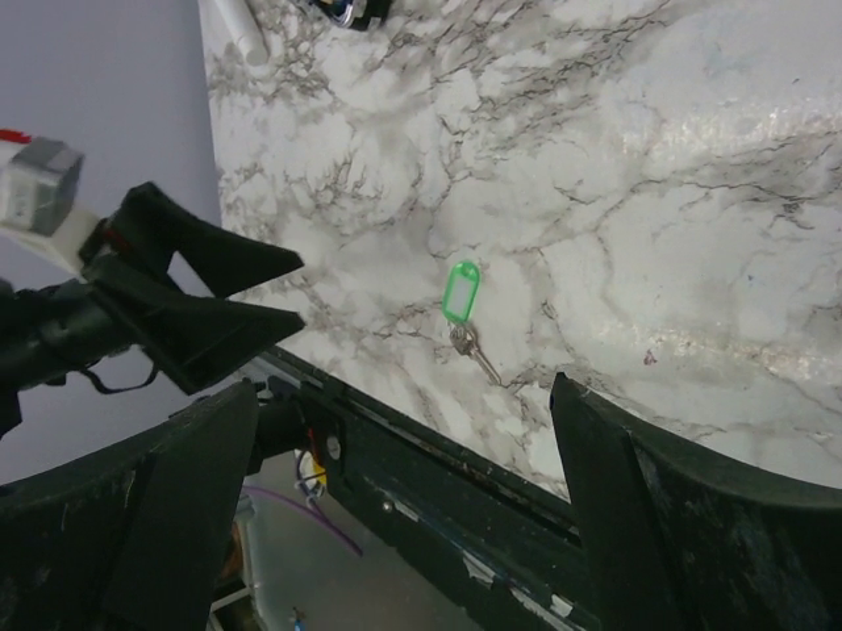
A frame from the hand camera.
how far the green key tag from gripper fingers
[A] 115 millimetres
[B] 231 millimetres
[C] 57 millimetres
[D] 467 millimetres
B
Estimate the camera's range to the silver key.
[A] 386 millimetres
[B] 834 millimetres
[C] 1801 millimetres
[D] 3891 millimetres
A
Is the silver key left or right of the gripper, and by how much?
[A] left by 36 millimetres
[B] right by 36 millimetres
B
